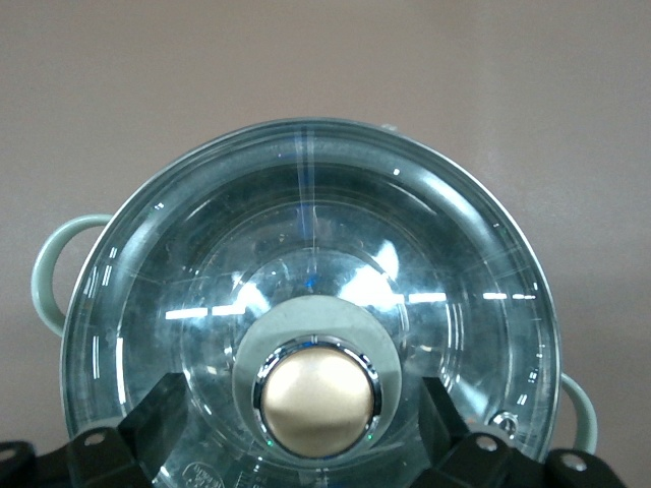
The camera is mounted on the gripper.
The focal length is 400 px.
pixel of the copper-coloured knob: column 316, row 400
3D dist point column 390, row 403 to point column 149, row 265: 0.114 meters.
